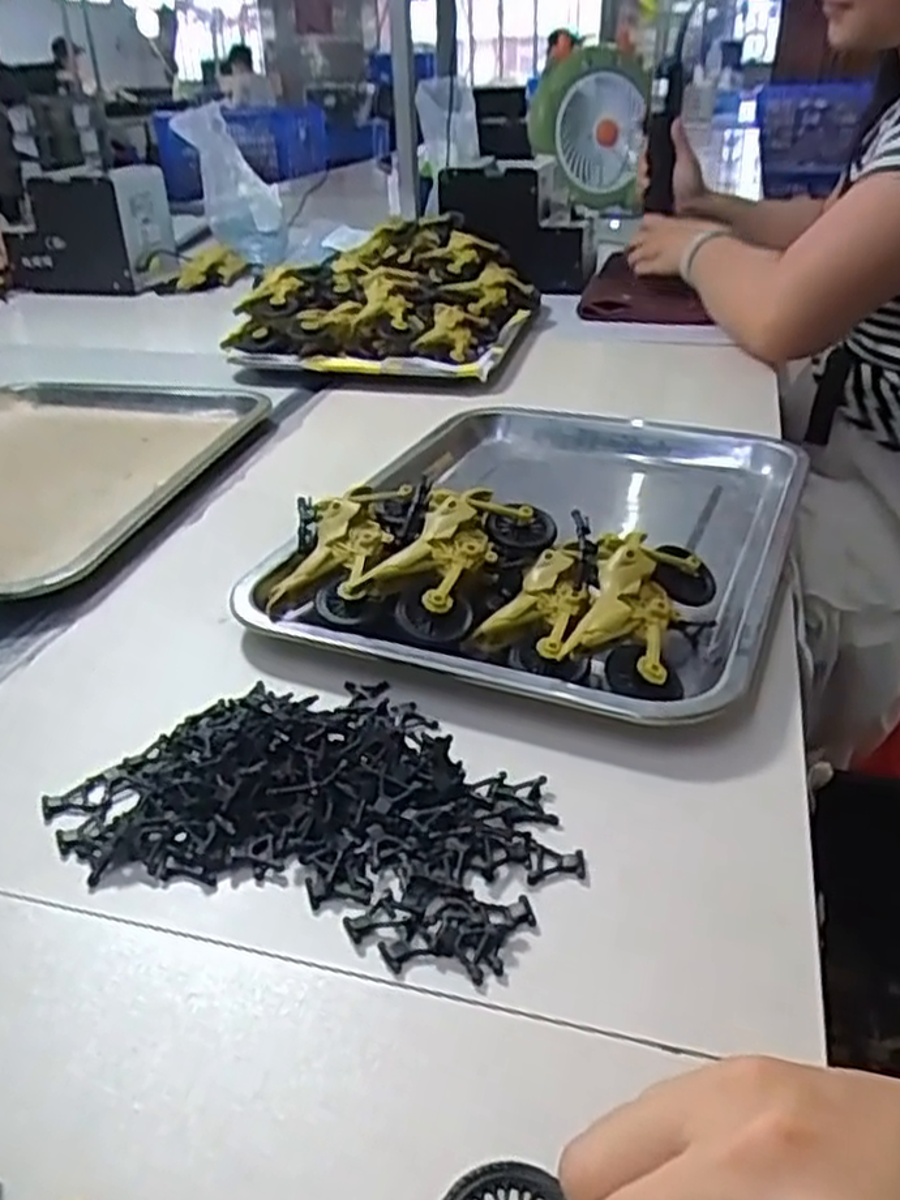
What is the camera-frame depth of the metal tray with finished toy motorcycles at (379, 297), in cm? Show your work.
Edges: (246, 293), (540, 305)
Physical size parallel to the image plane ≈ 30.5 cm
Size in pixels = sqrt((540 - 246)^2 + (305 - 293)^2) = 294 px
Focal length ≈ 920 px
Distance from the camera = focal length * physical size / size in pixels = 920 * 30.5 / 294 = 95.4 cm
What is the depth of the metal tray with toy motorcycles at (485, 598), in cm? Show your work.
Edges: (301, 501), (772, 613)
Physical size parallel to the image plane ≈ 29.2 cm
Size in pixels = sqrt((772 - 301)^2 + (613 - 501)^2) = 484 px
Distance from the camera = focal length * physical size / size in pixels = 920 * 29.2 / 484 = 55.5 cm
